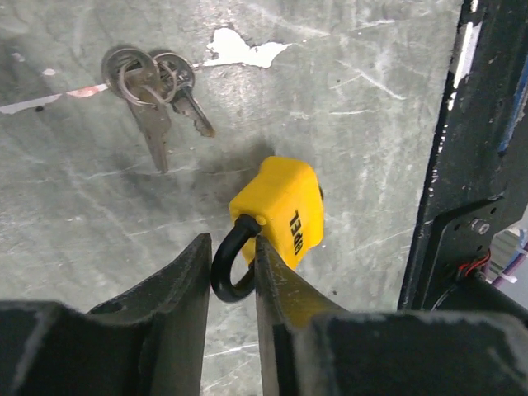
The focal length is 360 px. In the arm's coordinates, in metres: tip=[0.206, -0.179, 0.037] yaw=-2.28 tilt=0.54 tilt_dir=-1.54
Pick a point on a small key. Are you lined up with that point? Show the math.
Small key: at (185, 105)
Going straight down, the gripper lands at: (210, 205)
Offset right in the picture ≈ -0.010 m
Offset up in the picture ≈ 0.051 m
Picture right, in the arm's axes = (cos(yaw), sin(yaw)) = (cos(-2.28), sin(-2.28)) = (-0.651, -0.759)
Picture up, in the arm's axes = (-sin(yaw), cos(yaw)) = (0.759, -0.651)
Move = offset right * picture right + offset up * picture up = -0.010 * (-0.651, -0.759) + 0.051 * (0.759, -0.651) = (0.045, -0.026) m
New position = tip + move = (0.206, -0.179) + (0.045, -0.026) = (0.251, -0.205) m
Distance to move = sqrt(0.045^2 + (-0.026)^2) = 0.052 m
Lined up (within 0.02 m)? 0.052 >= 0.02, so no
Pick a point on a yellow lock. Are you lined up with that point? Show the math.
Yellow lock: at (280, 198)
Going straight down, the gripper lands at: (210, 205)
Offset right in the picture ≈ 0.018 m
Offset up in the picture ≈ 0.018 m
Picture right, in the arm's axes = (cos(yaw), sin(yaw)) = (cos(-2.28), sin(-2.28)) = (-0.651, -0.759)
Picture up, in the arm's axes = (-sin(yaw), cos(yaw)) = (0.759, -0.651)
Move = offset right * picture right + offset up * picture up = 0.018 * (-0.651, -0.759) + 0.018 * (0.759, -0.651) = (0.002, -0.025) m
New position = tip + move = (0.206, -0.179) + (0.002, -0.025) = (0.208, -0.204) m
Distance to move = sqrt(0.002^2 + (-0.025)^2) = 0.025 m
Lined up (within 0.02 m)? 0.025 >= 0.02, so no
